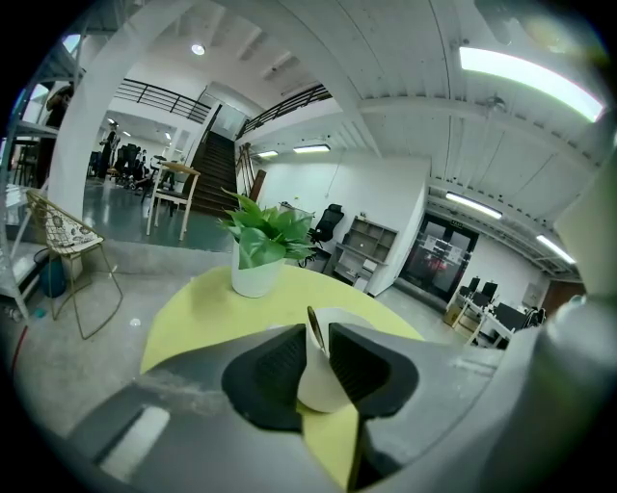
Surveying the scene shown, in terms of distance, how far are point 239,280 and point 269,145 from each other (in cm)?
509.5

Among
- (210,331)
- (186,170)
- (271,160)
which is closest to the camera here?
(210,331)

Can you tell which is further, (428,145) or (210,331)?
(428,145)

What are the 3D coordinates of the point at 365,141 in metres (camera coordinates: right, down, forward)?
(1.063, -2.154, 2.395)

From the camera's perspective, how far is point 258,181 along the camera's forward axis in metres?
2.88

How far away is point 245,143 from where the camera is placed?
151.55 inches

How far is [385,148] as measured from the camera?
2352 mm

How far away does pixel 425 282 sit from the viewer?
367.9cm

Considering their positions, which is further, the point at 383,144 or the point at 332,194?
the point at 332,194

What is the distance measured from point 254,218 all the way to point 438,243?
506.1cm

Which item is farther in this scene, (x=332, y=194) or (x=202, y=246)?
(x=332, y=194)

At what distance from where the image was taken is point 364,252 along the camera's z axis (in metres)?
2.59

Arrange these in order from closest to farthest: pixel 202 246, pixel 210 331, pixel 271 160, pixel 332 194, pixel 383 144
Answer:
pixel 210 331 < pixel 202 246 < pixel 383 144 < pixel 332 194 < pixel 271 160

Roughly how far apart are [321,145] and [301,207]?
1.54 metres

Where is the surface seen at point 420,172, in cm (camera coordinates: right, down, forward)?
(191.8, -135.6, 204.2)

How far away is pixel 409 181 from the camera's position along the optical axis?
2171mm

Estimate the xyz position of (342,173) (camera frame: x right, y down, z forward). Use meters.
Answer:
(0.677, -1.682, 2.979)

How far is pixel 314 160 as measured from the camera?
348.8cm

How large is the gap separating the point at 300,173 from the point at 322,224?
1.89m

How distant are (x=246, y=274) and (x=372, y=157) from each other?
3327 mm

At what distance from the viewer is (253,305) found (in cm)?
23.9

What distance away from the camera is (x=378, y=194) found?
250.4cm

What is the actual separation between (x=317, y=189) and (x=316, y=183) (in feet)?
0.57
